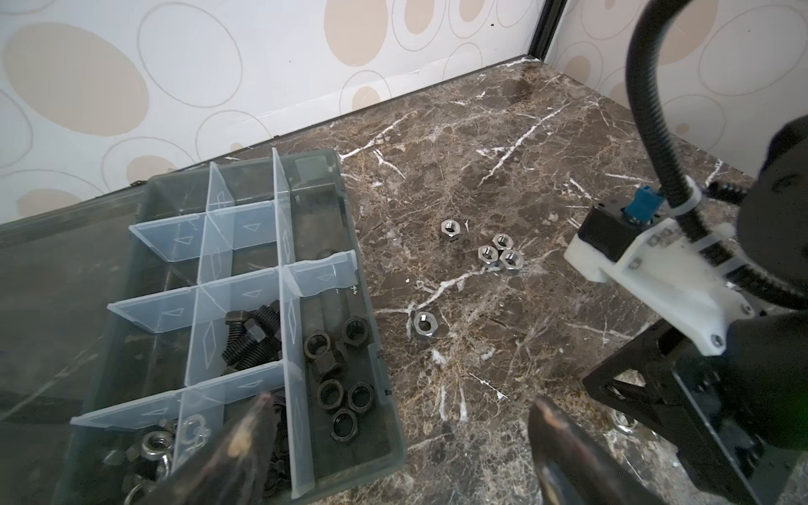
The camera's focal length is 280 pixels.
[request] The black nut @ <360, 393> stays put; if you carried the silver nut @ <486, 253> there, would you move it right or left across the image?
[reply] Left
[request] the spot where the stray nut @ <511, 261> is: what camera-relative move (left/right, up/down, forward/back) gets the black nut @ <360, 393> there?
[reply] Right by 0.154 metres, up by 0.097 metres, forward by 0.081 metres
[request] To bring the black nut @ <360, 393> over to the silver nut @ <486, 253>, does the robot need to move it down or up in the image?
[reply] Up
[request] do the fingertips undershoot the silver nut @ <486, 253> when the gripper goes 0.4 metres forward? Yes or no?
[reply] No
